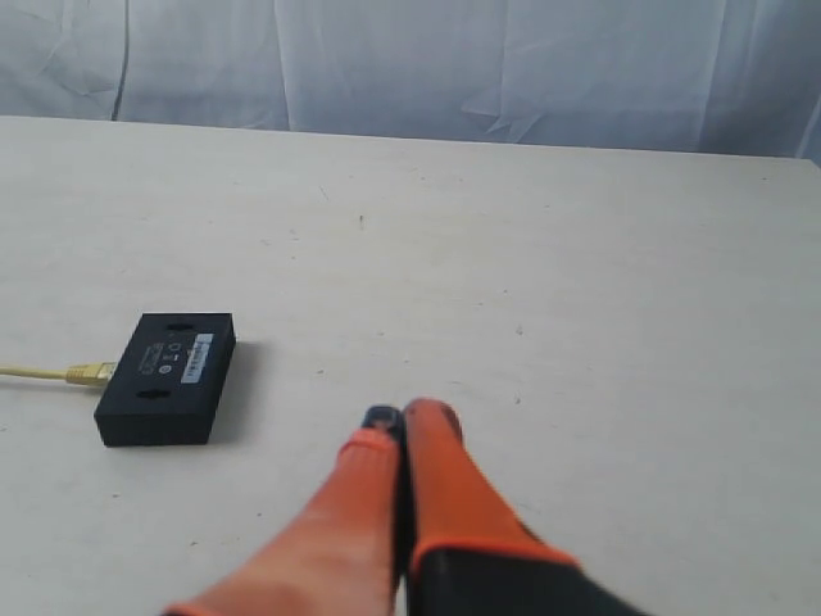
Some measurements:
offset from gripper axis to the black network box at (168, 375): Left by 5 inches, down by 4 inches.
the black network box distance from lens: 13 inches.
